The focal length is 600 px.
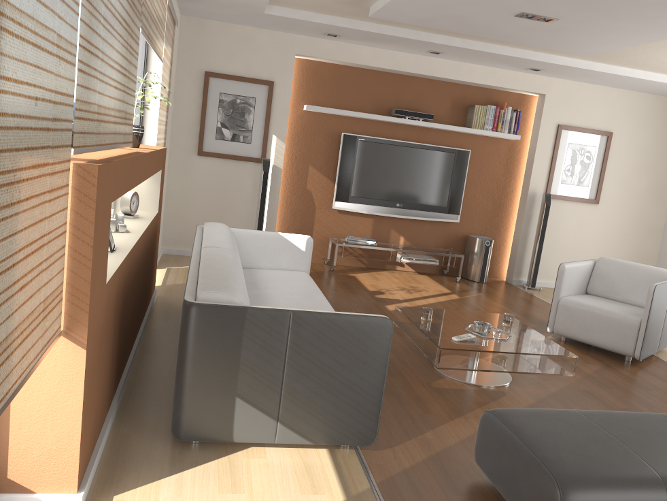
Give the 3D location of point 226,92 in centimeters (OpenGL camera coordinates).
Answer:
(-114, 169, -643)

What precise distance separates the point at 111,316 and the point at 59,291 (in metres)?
0.66

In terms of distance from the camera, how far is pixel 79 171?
1.90 metres

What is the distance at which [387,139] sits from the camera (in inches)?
277

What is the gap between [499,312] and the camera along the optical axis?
589 cm

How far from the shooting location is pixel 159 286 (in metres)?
5.20

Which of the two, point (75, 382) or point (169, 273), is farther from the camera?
point (169, 273)

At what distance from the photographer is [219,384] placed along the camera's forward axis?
254 centimetres

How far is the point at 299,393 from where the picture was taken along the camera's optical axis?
2618 mm

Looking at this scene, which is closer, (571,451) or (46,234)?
(46,234)

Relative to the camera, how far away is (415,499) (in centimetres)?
245

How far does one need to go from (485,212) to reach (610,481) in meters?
5.62

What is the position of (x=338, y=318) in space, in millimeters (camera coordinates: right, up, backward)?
(23, -294, -2594)

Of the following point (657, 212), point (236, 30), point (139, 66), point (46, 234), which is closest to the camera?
point (46, 234)

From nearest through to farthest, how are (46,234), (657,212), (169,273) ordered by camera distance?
(46,234) → (169,273) → (657,212)

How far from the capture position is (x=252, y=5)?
5332 millimetres

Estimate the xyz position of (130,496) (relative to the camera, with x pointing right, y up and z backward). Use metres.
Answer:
(-0.75, -0.91, -2.22)

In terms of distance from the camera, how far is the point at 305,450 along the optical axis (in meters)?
2.73

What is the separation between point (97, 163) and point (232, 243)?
185 cm

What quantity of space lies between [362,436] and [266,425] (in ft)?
1.44

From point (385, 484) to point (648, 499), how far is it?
98 centimetres

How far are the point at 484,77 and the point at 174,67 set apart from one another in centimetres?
346

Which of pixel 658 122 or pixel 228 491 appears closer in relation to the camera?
pixel 228 491
